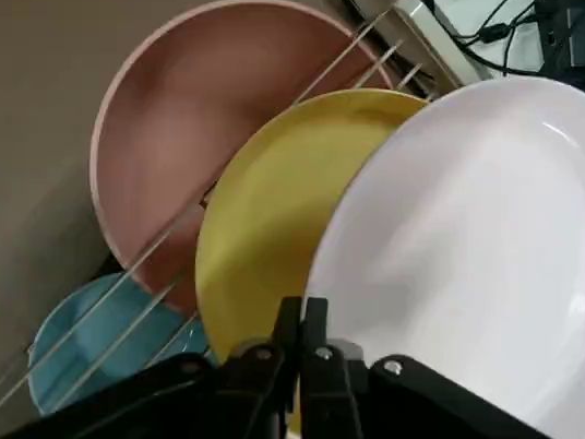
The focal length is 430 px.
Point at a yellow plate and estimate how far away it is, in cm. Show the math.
Location: (274, 199)
Endpoints: (204, 323), (355, 90)
Apparent size = sqrt((355 - 204)^2 + (323 - 90)^2) = 278 px
Real size ≈ 13.6 cm
Distance = focal length * real size / apparent size = 430 * 13.6 / 278 = 21.0 cm
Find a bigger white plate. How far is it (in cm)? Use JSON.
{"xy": [490, 248], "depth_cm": 19.1}
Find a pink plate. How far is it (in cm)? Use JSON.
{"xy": [230, 62], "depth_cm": 29.4}
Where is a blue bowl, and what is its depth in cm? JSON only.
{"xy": [50, 381], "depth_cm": 27.6}
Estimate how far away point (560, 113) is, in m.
0.180
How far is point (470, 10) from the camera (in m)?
0.472
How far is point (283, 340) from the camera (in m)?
0.120
